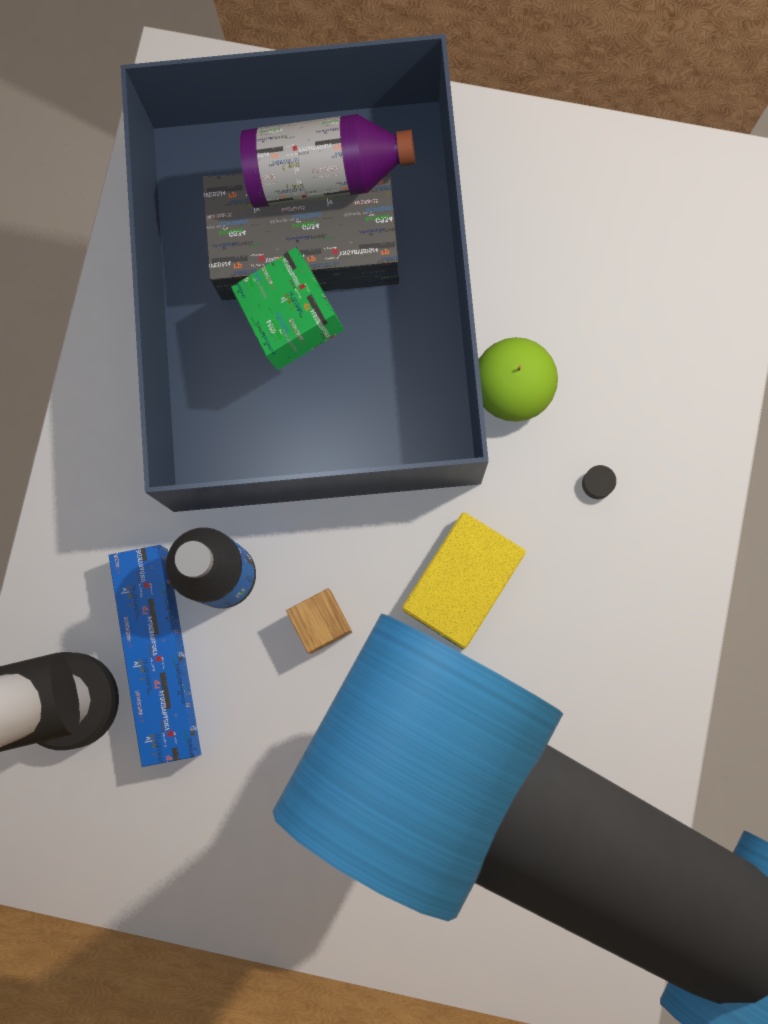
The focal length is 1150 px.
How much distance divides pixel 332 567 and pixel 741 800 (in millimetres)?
1186

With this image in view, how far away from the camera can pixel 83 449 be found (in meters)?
1.13

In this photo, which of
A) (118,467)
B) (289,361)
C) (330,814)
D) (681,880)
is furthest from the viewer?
(118,467)

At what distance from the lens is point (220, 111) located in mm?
1154

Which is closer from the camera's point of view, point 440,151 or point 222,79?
point 222,79

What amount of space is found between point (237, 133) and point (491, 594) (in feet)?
1.75

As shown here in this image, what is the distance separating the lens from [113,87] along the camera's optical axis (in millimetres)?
2208

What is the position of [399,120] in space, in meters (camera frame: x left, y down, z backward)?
(-0.016, -0.397, -1.170)

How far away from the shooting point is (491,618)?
1.10 meters

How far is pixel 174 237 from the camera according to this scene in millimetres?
1159

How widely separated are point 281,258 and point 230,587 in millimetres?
305

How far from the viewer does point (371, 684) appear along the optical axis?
1.812 ft

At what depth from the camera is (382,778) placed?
530mm

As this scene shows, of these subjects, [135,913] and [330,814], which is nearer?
[330,814]

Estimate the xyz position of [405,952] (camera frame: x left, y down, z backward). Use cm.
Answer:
(-2.0, 40.4, -105.8)

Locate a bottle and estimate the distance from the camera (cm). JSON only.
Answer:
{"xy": [210, 568], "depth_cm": 97.3}

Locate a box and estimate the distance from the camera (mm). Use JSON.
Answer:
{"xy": [316, 228], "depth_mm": 1086}

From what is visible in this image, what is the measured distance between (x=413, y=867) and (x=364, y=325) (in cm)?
70.6

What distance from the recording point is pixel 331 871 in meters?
1.07
